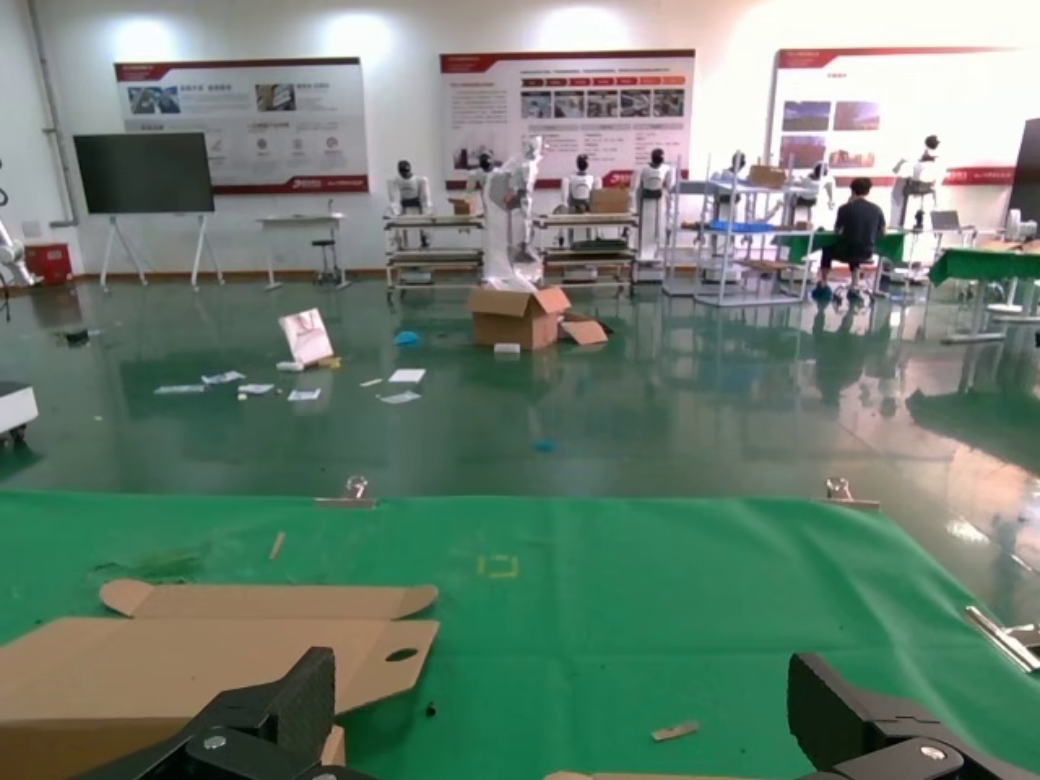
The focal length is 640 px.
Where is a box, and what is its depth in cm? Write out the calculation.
Pixel: (507, 316)
Edges: (473, 319), (558, 319)
Size in the image = 558 - 473 = 85 px
Actual size ~ 59.3 cm
Distance from the camera = focal length * actual size / size in the image = 640 * 59.3 / 85 = 446.5 cm
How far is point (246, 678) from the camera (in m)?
0.463
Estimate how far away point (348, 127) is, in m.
7.147
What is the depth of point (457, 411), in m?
3.414
